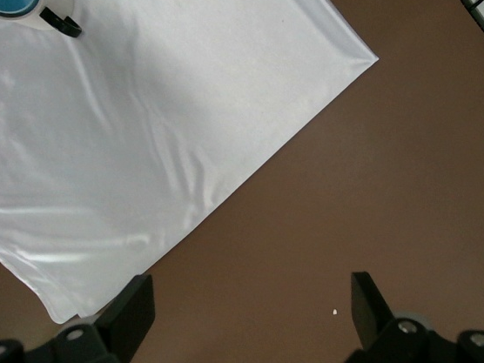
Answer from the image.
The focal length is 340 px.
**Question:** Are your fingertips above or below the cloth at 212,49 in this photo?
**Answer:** Below

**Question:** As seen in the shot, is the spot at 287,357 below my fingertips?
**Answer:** Yes

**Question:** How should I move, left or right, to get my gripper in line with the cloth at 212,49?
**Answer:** Left

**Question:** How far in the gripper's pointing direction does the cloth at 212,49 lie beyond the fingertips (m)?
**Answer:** 0.400 m

